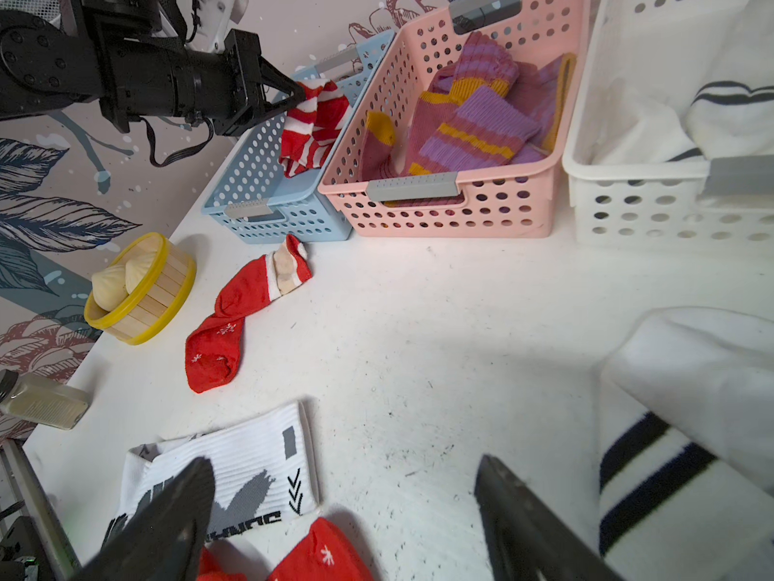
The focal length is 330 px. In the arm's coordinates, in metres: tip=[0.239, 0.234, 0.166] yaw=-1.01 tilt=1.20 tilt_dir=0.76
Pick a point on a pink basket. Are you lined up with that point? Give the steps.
Pink basket: pixel (503, 204)
Where the gripper would land if lowered vertically: (456, 528)
Gap right in the picture ~ 0.086 m
Gap up in the picture ~ 0.190 m
Picture right, in the arm's axes = (cos(yaw), sin(yaw)) = (cos(-1.01), sin(-1.01)) = (0.532, -0.847)
Picture up, in the arm's axes = (-sin(yaw), cos(yaw)) = (0.847, 0.532)
Move = gap right * picture right + gap up * picture up = 0.086 * (0.532, -0.847) + 0.190 * (0.847, 0.532) = (0.207, 0.028) m
New position = tip + move = (0.239, 0.234) + (0.207, 0.028) = (0.446, 0.262) m
Length of the move = sqrt(0.207**2 + 0.028**2) = 0.209 m
Lined up (within 0.02 m)? 0.209 >= 0.02, so no
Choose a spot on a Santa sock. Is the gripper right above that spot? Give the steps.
Santa sock: pixel (271, 275)
Where the gripper would land if lowered vertically: (456, 528)
Gap right in the picture ~ -0.175 m
Gap up in the picture ~ 0.252 m
Picture right, in the arm's axes = (cos(yaw), sin(yaw)) = (cos(-1.01), sin(-1.01)) = (0.532, -0.847)
Picture up, in the arm's axes = (-sin(yaw), cos(yaw)) = (0.847, 0.532)
Move = gap right * picture right + gap up * picture up = -0.175 * (0.532, -0.847) + 0.252 * (0.847, 0.532) = (0.120, 0.282) m
New position = tip + move = (0.239, 0.234) + (0.120, 0.282) = (0.359, 0.516) m
Length of the move = sqrt(0.120**2 + 0.282**2) = 0.306 m
Lined up (within 0.02 m)? 0.306 >= 0.02, so no
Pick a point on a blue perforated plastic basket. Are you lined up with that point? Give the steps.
Blue perforated plastic basket: pixel (261, 204)
Where the gripper would land if lowered vertically: (456, 528)
Gap right in the picture ~ -0.137 m
Gap up in the picture ~ 0.275 m
Picture right, in the arm's axes = (cos(yaw), sin(yaw)) = (cos(-1.01), sin(-1.01)) = (0.532, -0.847)
Picture up, in the arm's axes = (-sin(yaw), cos(yaw)) = (0.847, 0.532)
Move = gap right * picture right + gap up * picture up = -0.137 * (0.532, -0.847) + 0.275 * (0.847, 0.532) = (0.160, 0.262) m
New position = tip + move = (0.239, 0.234) + (0.160, 0.262) = (0.399, 0.496) m
Length of the move = sqrt(0.160**2 + 0.262**2) = 0.307 m
Lined up (within 0.02 m)? 0.307 >= 0.02, so no
